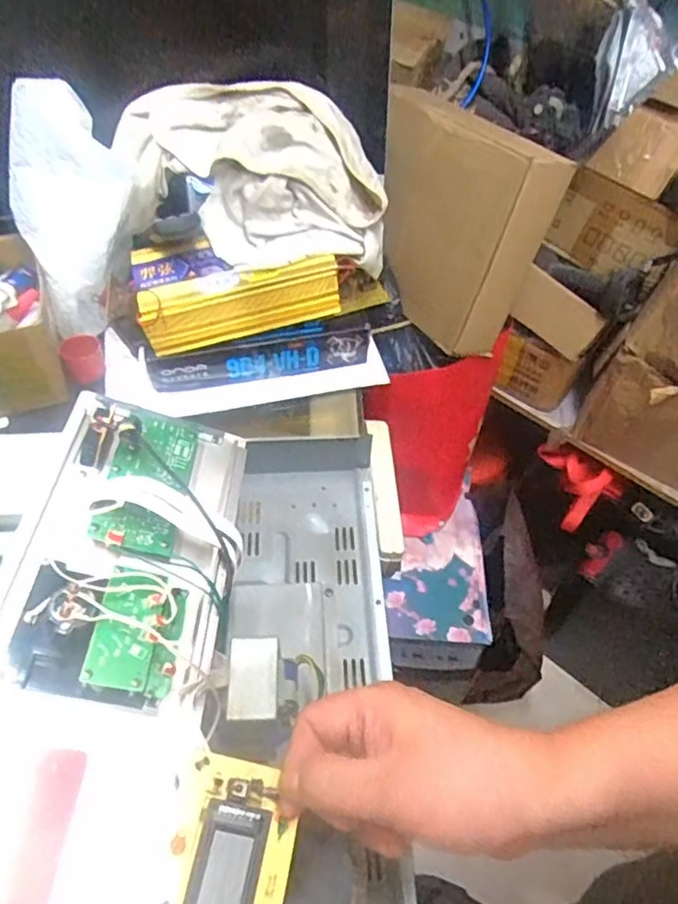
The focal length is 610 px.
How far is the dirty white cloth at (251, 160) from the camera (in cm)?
67.8
